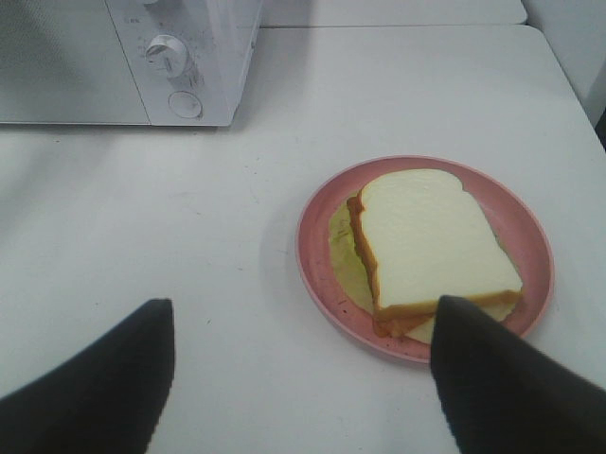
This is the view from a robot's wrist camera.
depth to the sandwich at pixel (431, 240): 37.4 cm
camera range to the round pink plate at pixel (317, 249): 42.1 cm
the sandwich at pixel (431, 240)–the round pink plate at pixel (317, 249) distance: 10.0 cm
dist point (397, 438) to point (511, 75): 47.0 cm
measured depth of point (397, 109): 56.6 cm
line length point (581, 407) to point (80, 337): 39.7 cm
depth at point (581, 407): 7.1 cm
